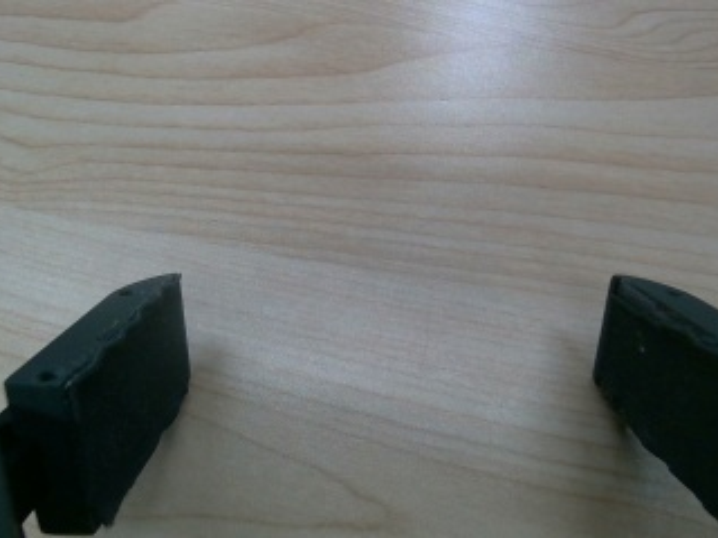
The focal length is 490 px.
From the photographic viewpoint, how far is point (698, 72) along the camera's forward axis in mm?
144

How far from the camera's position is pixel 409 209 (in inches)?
4.69

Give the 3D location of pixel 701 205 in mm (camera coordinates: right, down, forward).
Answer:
(85, -16, 121)

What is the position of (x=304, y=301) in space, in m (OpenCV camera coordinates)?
(-0.012, 0.007, 0.107)

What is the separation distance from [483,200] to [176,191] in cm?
7.6

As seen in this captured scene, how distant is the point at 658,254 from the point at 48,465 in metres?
0.125

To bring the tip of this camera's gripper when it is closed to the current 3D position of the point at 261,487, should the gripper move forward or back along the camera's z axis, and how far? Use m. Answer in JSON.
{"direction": "back", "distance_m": 0.023}

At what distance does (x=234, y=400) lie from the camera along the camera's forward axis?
9.7 cm

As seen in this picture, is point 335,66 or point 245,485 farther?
point 335,66

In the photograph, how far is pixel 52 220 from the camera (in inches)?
4.58

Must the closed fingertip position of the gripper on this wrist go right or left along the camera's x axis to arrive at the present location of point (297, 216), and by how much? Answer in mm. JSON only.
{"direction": "left", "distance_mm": 22}

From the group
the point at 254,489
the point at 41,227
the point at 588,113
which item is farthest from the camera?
the point at 588,113

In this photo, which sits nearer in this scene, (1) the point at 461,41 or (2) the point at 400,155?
(2) the point at 400,155

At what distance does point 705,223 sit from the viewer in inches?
4.67

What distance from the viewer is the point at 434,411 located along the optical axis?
9.7 cm

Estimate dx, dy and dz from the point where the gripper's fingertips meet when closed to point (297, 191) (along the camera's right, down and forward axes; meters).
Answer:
(-0.022, -0.028, 0.009)

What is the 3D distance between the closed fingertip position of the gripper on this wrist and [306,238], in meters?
0.025

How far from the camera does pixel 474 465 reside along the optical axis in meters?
0.092

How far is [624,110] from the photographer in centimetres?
13.6

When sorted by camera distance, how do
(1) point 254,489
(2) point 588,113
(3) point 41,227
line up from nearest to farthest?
(1) point 254,489
(3) point 41,227
(2) point 588,113

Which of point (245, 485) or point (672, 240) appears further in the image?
point (672, 240)

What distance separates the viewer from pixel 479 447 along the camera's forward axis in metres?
0.094

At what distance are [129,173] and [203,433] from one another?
70mm

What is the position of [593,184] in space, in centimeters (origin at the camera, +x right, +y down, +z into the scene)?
(5.9, -2.1, 12.4)

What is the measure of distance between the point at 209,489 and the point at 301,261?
0.166ft

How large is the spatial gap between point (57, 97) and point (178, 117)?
0.121 ft

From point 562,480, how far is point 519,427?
0.039ft
